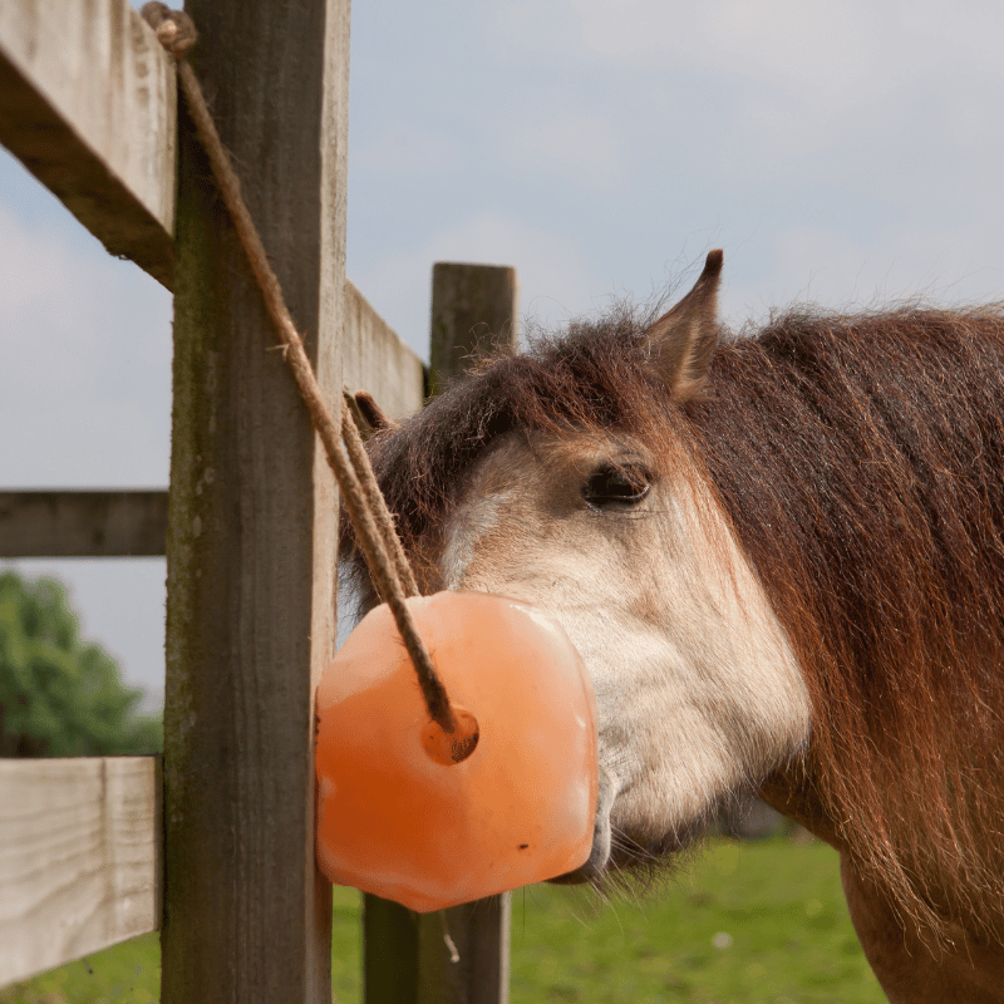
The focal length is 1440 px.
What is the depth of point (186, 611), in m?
0.900
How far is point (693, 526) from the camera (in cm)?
115.6
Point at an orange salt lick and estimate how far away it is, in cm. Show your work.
Position in the image: (419, 776)
Opposite edges: (394, 899), (517, 603)
Size in the image = √((517 - 394)² + (899 - 603)²) = 321 px
Real size ≈ 20.0 cm
Depth = focal length · real size / size in the image = 1440 · 20.0 / 321 = 89.7 cm
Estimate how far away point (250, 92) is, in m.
0.904
